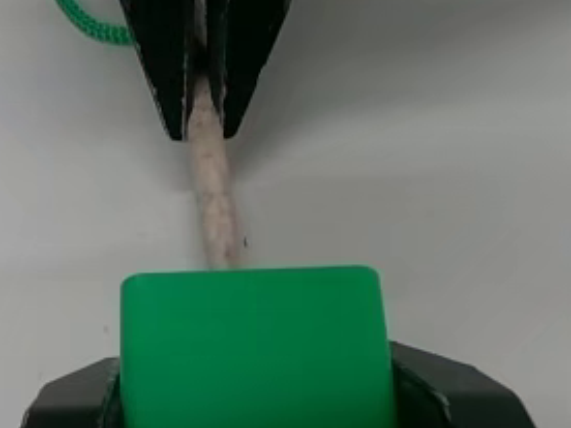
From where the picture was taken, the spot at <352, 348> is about 3 in away.
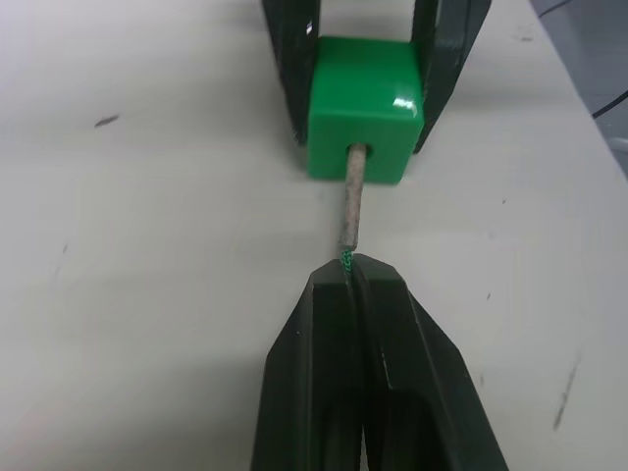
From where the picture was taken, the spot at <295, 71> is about 4 in away.
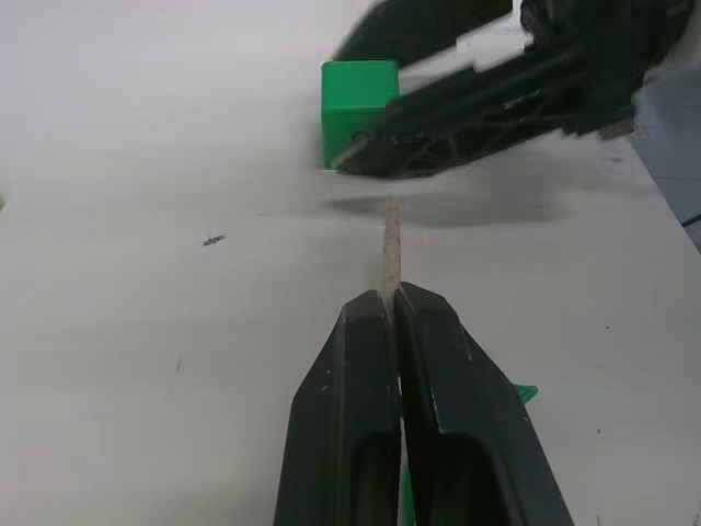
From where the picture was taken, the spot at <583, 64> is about 4 in away.
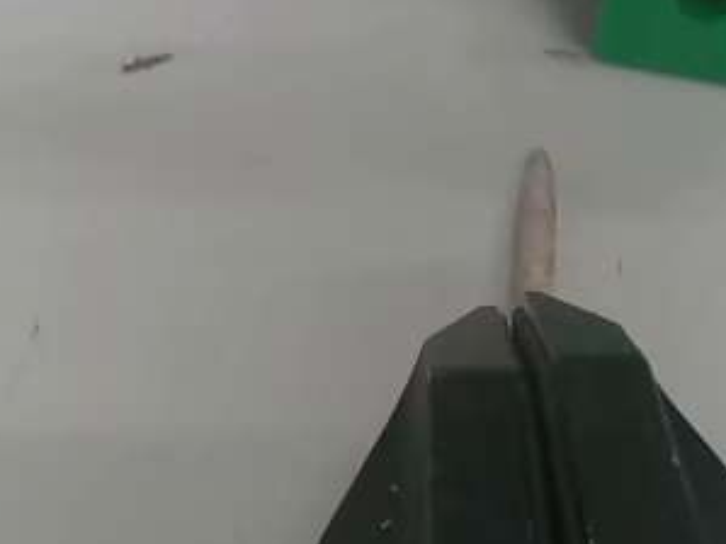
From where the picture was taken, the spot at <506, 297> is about 4 in away.
